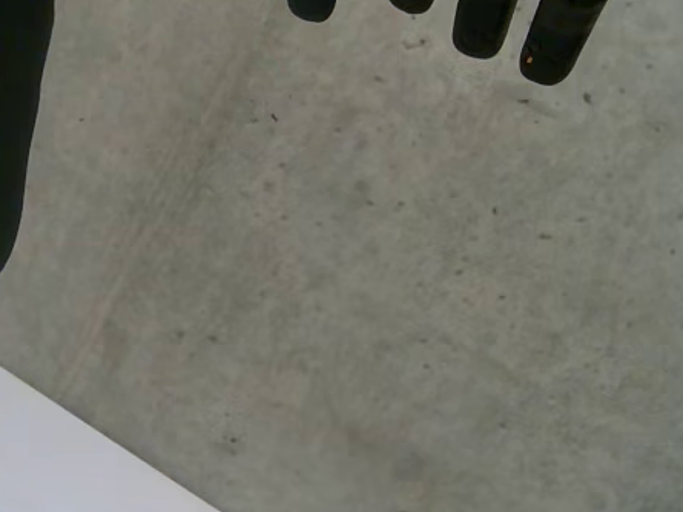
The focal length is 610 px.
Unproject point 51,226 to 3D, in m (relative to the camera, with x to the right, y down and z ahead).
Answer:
(-0.354, -0.036, 0.712)

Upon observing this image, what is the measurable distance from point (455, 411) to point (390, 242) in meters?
0.193

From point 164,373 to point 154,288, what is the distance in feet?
0.326

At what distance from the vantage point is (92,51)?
2.296 feet

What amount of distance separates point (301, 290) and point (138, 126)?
0.902 feet

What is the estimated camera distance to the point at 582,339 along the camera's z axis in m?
0.656

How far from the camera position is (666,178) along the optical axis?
64.2 centimetres

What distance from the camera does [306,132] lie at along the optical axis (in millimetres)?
677

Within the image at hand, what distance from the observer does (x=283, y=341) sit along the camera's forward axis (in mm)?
687

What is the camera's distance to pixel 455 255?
665 millimetres

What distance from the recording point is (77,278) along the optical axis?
711 mm

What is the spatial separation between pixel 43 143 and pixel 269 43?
0.999ft

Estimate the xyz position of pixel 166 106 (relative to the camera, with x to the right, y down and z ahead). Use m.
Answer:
(-0.207, -0.177, 0.693)

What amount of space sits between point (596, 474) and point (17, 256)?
0.700m

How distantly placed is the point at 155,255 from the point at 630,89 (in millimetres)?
550

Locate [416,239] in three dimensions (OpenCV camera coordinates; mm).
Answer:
(81, -18, 669)

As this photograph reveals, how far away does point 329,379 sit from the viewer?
2.242 ft

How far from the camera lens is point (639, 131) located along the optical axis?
642 mm
